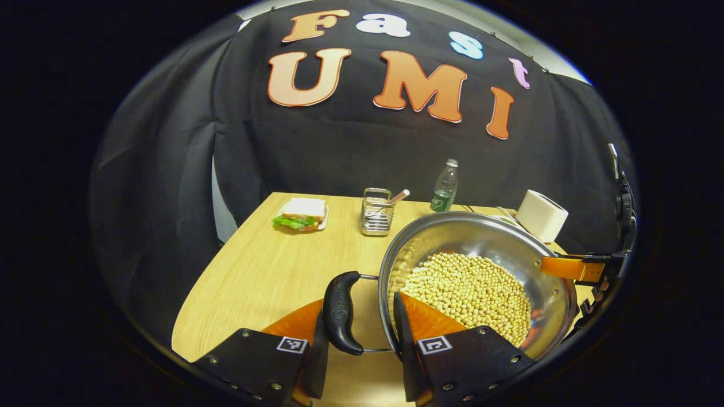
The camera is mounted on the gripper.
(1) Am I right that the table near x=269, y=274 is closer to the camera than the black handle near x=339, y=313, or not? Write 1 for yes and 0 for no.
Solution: 0
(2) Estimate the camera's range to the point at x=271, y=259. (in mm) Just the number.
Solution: 321
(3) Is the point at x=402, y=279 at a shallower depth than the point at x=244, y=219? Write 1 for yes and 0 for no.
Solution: 1
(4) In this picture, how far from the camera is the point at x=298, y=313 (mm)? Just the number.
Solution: 98
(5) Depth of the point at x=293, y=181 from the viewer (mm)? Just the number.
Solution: 718
